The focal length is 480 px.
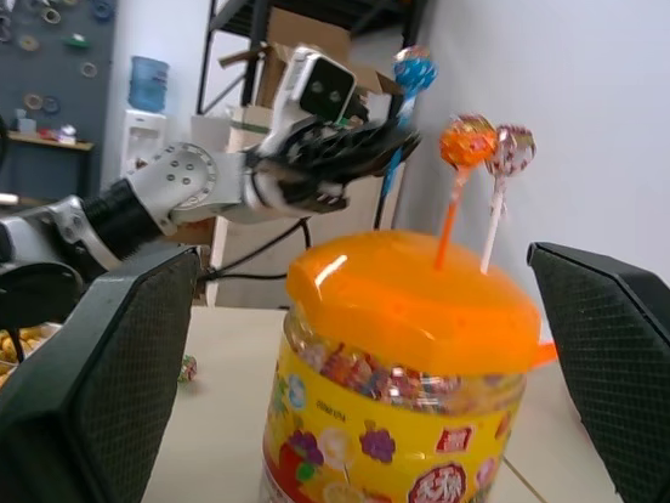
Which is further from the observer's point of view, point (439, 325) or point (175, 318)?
point (439, 325)

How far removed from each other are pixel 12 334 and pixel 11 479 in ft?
1.029

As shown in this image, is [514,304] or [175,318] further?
[514,304]

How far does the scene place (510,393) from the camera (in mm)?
229

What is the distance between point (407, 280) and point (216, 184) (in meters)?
0.199

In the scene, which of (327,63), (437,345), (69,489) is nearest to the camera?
(69,489)

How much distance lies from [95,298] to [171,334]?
1.6 cm

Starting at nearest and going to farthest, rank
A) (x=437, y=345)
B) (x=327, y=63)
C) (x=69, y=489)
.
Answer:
(x=69, y=489) < (x=437, y=345) < (x=327, y=63)

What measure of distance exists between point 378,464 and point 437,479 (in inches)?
1.17

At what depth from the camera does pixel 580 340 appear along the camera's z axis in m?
0.082

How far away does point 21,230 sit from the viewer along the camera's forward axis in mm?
324

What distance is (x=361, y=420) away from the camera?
0.733 feet

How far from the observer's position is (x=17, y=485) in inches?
2.32

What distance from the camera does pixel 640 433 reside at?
0.067 m

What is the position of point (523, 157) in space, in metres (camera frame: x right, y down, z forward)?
(0.094, -0.047, 0.235)

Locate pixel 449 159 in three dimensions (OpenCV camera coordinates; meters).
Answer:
(0.057, -0.046, 0.235)

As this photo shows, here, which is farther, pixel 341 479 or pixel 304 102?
pixel 304 102

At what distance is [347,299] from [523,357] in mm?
89

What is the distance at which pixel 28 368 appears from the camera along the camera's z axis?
0.063 meters

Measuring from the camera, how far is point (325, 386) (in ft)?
0.760

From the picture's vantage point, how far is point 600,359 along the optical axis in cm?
7.6

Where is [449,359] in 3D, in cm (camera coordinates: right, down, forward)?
(5.1, 4.8, 21.3)
